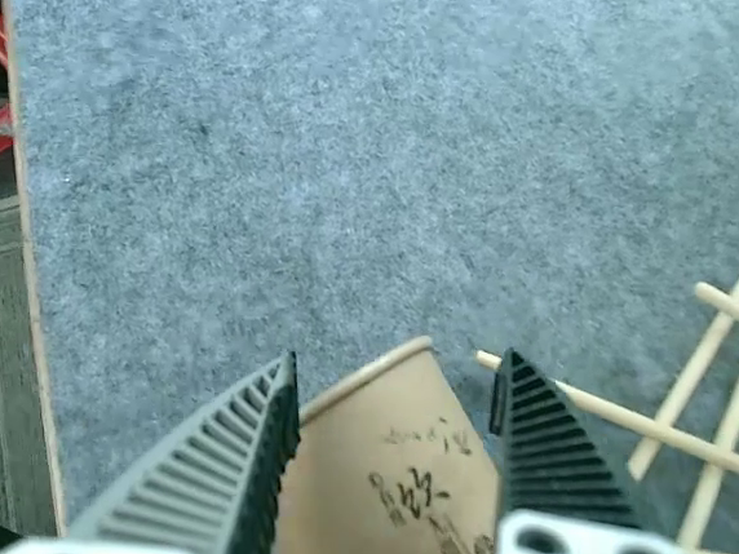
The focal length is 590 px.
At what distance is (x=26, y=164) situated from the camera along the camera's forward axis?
0.606 feet

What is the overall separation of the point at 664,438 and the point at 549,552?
0.389 feet

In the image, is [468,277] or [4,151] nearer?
[468,277]

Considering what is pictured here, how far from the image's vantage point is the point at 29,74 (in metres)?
0.191

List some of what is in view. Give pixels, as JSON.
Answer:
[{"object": "held cup", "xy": [399, 488]}]

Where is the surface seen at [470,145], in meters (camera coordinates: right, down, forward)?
(0.034, -0.044, 0.195)

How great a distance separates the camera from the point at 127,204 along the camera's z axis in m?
0.186

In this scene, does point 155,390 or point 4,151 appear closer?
point 155,390

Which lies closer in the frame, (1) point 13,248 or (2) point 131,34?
(2) point 131,34

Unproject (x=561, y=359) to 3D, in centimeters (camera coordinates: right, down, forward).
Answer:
(5.8, 2.5, 18.1)

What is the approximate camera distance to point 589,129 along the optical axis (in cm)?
19.9

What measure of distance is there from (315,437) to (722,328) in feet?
0.433

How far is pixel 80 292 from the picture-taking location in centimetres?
17.9

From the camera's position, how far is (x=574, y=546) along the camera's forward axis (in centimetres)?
7.3

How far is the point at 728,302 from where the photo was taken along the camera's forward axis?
18.9 centimetres

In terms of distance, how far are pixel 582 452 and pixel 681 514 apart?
102 millimetres

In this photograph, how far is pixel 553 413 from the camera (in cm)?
10.7

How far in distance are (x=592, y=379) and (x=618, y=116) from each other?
0.088 meters
